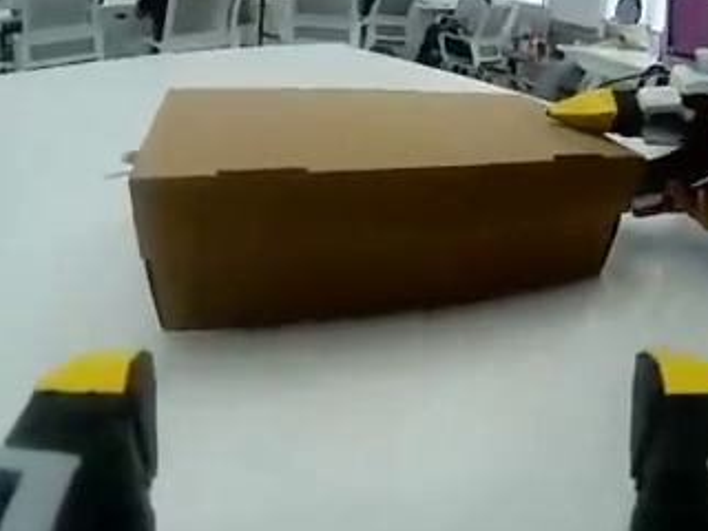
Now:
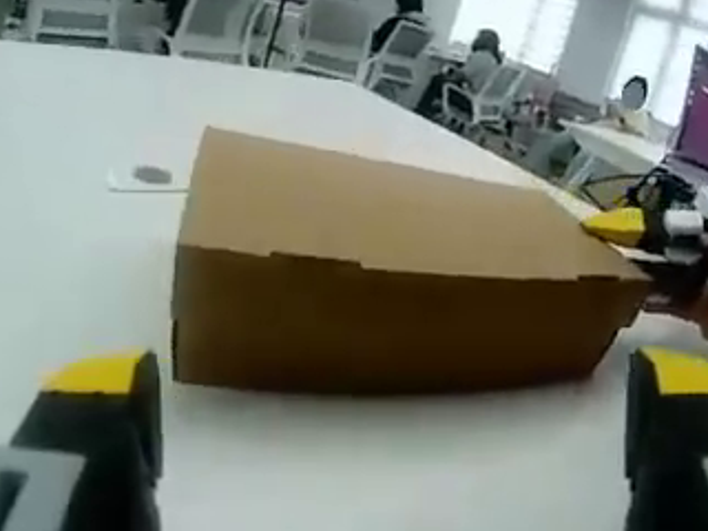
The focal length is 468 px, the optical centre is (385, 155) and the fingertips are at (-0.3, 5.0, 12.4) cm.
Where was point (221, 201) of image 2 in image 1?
[177, 141]
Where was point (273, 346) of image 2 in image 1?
[246, 273]
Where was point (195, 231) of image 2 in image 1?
[147, 167]
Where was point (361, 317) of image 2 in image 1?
[326, 228]
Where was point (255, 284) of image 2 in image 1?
[210, 206]
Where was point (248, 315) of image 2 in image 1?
[214, 241]
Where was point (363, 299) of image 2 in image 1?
[327, 208]
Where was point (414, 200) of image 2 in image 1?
[376, 113]
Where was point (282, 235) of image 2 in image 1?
[232, 157]
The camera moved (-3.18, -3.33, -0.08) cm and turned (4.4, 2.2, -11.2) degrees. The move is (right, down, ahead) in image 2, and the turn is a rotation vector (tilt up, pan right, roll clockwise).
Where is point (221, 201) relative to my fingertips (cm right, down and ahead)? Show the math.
Match in image 1: (177, 141)
Lens distortion: too large to triangulate
Depth by eye ≈ 21.3 cm
Right of the camera ≈ -7.8 cm
Down from the camera ≈ 2.2 cm
Offset = (right, down, depth) − fingertips = (-7.8, 2.2, 21.3) − (-0.3, 5.0, 12.4) = (-7.5, -2.8, 8.9) cm
Between the fingers? no
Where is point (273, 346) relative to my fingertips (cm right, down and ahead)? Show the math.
Match in image 1: (246, 273)
Lens distortion: significant, but it mostly cancels in the depth
With the camera's turn undone = (246, 273) rotated by (-4.4, -2.2, 11.2) degrees = (199, 281)
Disparity in x = 199 − 273 = -74 px
Pixels from centre = 199 − 385 = -186 px
Depth = (focal length × move right − pixels from centre × move ahead) / disparity = (468 × (-3.18) − (-186) × (-0.08)) / (-74) = (-1488.24 − 14.88) / (-74) = -1503.12 / (-74) = 20.3 cm
Right of the camera ≈ -5.3 cm
Down from the camera ≈ 9.0 cm
Offset = (right, down, depth) − fingertips = (-5.3, 9.0, 20.3) − (-0.3, 5.0, 12.4) = (-5.0, 4.0, 7.9) cm
Between the fingers? no
